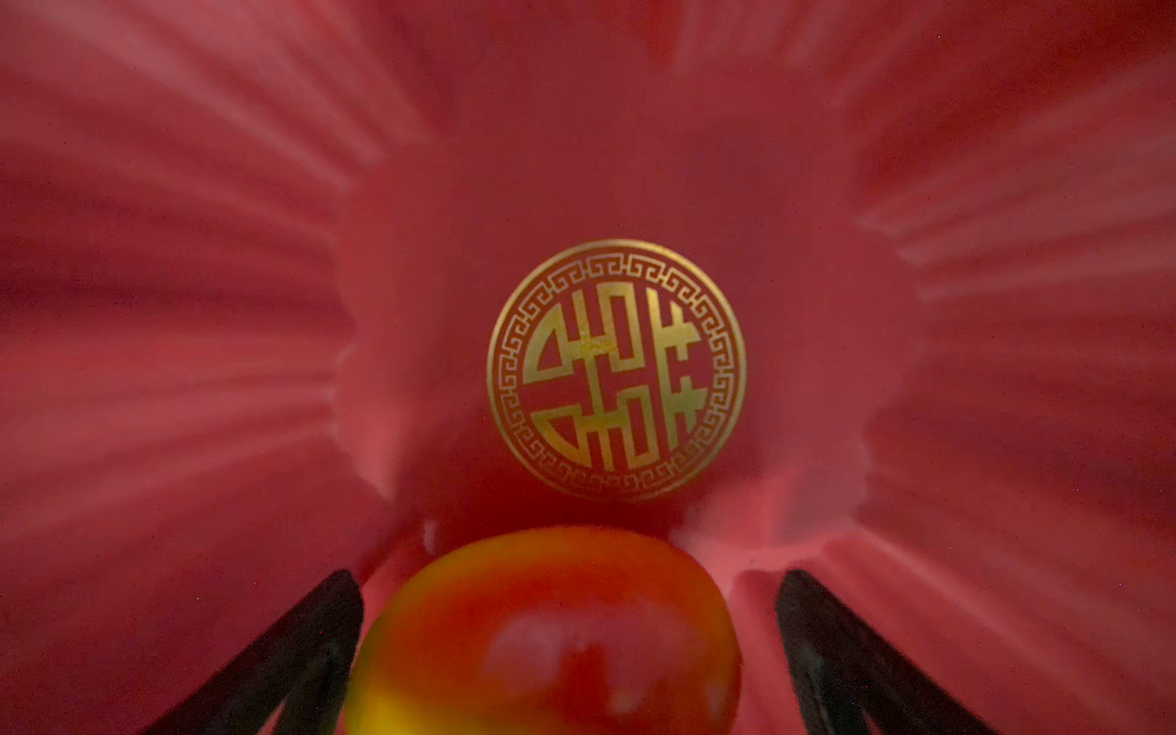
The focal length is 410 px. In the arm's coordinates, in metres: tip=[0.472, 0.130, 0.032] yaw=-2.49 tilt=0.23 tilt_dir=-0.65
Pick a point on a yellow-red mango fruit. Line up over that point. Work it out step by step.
Yellow-red mango fruit: at (547, 636)
Going straight down, the gripper lands at: (570, 591)
Offset right in the picture ≈ -0.003 m
Offset up in the picture ≈ 0.010 m (measured in the arm's xy plane; from this camera angle, the point appears below the landing spot)
Picture right, in the arm's axes = (cos(yaw), sin(yaw)) = (cos(-2.49), sin(-2.49)) = (-0.795, -0.606)
Picture up, in the arm's axes = (-sin(yaw), cos(yaw)) = (0.606, -0.795)
Move = offset right × picture right + offset up × picture up = -0.003 × (-0.795, -0.606) + 0.010 × (0.606, -0.795) = (0.008, -0.006) m
New position = tip + move = (0.472, 0.130) + (0.008, -0.006) = (0.480, 0.124) m
Distance to move = √(0.008² + (-0.006)²) = 0.010 m
Lined up before the move (within 0.02 m)? 0.010 < 0.02, so yes
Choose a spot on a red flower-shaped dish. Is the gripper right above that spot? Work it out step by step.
Red flower-shaped dish: at (255, 319)
Going straight down, the gripper lands at: (570, 591)
Offset right in the picture ≈ -0.069 m
Offset up in the picture ≈ 0.058 m
Picture right, in the arm's axes = (cos(yaw), sin(yaw)) = (cos(-2.49), sin(-2.49)) = (-0.795, -0.606)
Picture up, in the arm's axes = (-sin(yaw), cos(yaw)) = (0.606, -0.795)
Move = offset right × picture right + offset up × picture up = -0.069 × (-0.795, -0.606) + 0.058 × (0.606, -0.795) = (0.090, -0.004) m
New position = tip + move = (0.472, 0.130) + (0.090, -0.004) = (0.562, 0.126) m
Distance to move = √(0.090² + (-0.004)²) = 0.090 m
Lined up (within 0.02 m)? 0.090 ≥ 0.02, so no
